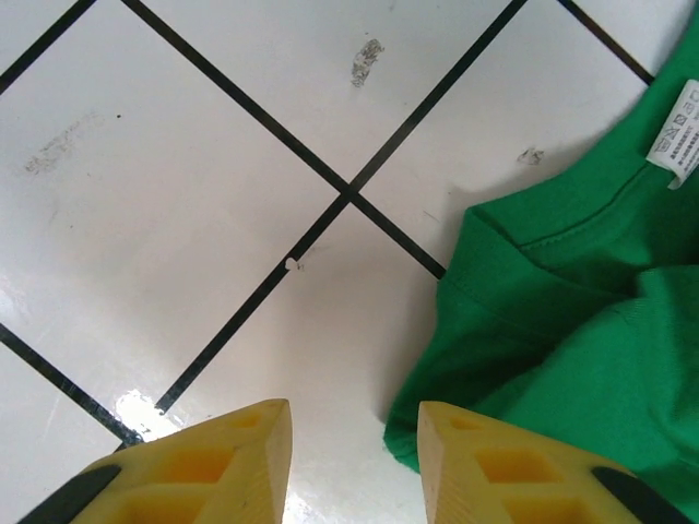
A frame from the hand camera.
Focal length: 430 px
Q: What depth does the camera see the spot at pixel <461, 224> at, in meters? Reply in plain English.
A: The range from the camera to the spot at pixel <461, 224> is 0.140 m.
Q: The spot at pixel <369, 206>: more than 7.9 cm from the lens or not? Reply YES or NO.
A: YES
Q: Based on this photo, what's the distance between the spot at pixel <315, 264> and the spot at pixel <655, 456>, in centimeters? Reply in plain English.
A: A straight line from the spot at pixel <315, 264> to the spot at pixel <655, 456> would be 12.4 cm long.
